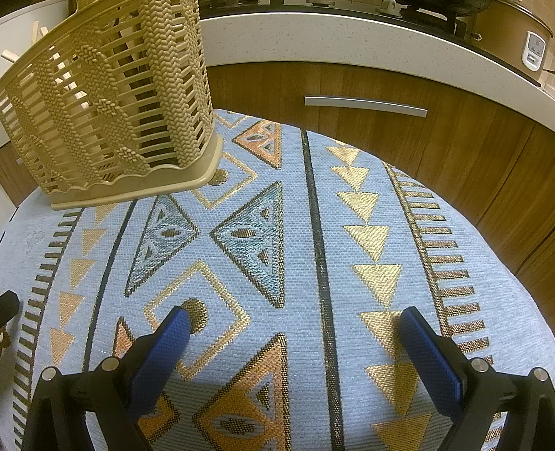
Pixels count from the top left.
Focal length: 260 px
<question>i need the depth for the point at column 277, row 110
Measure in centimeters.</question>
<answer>26.9</answer>
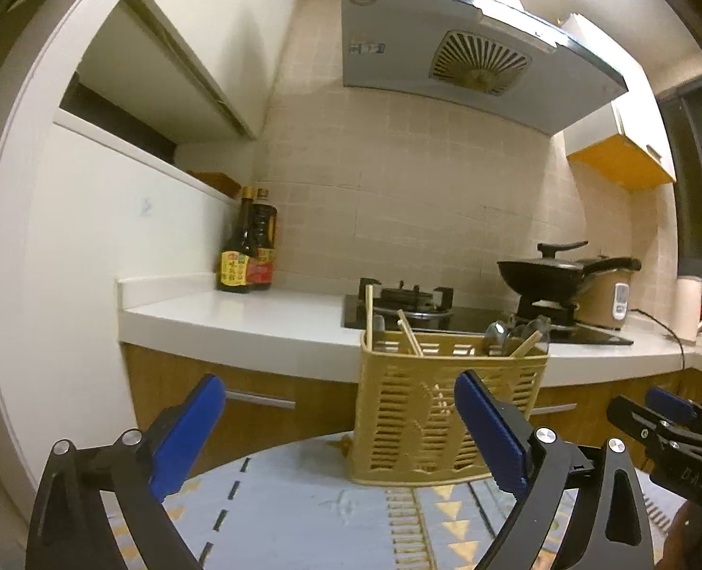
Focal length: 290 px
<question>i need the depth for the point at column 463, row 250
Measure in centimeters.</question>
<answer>93.4</answer>
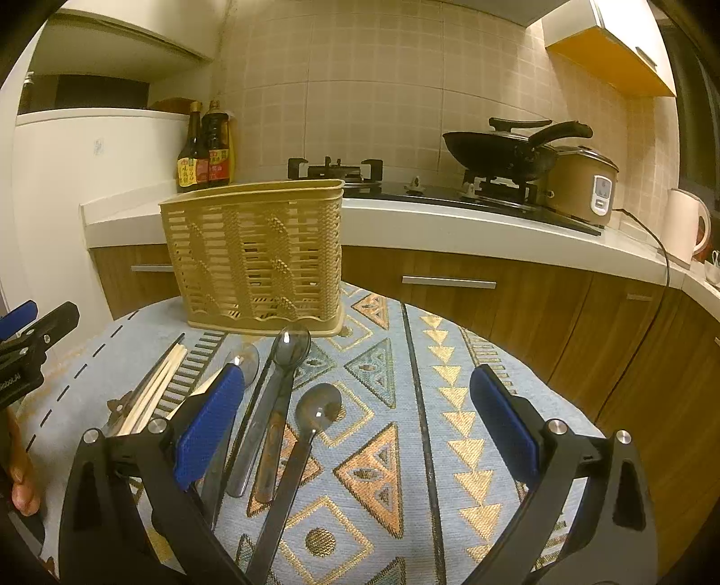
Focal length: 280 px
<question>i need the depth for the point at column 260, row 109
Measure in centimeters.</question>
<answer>74.5</answer>
